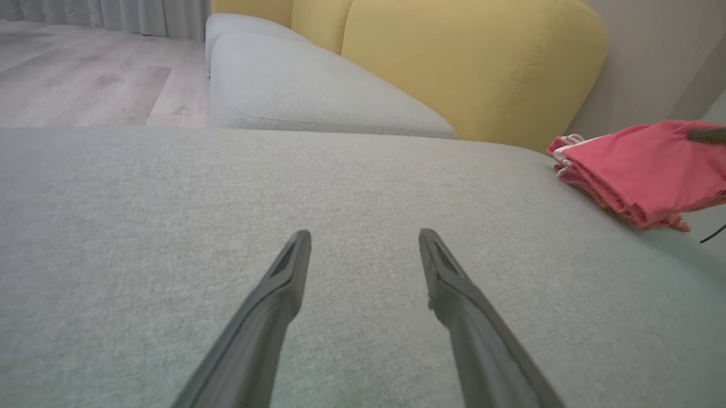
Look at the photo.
**The spot at pixel (72, 297) is how far from the camera?**
about 11.7 cm

**From this vantage point, how far off is the spot at pixel (265, 323)?**
about 6.8 cm

**What's the distance from my viewpoint to the spot at pixel (112, 56)?**
about 173.4 cm

**Find the depth of the spot at pixel (144, 336).**
about 11.3 cm

**distance the spot at pixel (636, 186) and the spot at pixel (72, 297)**
about 49.9 cm

**Let me know the depth of the spot at pixel (450, 72).**
about 79.2 cm

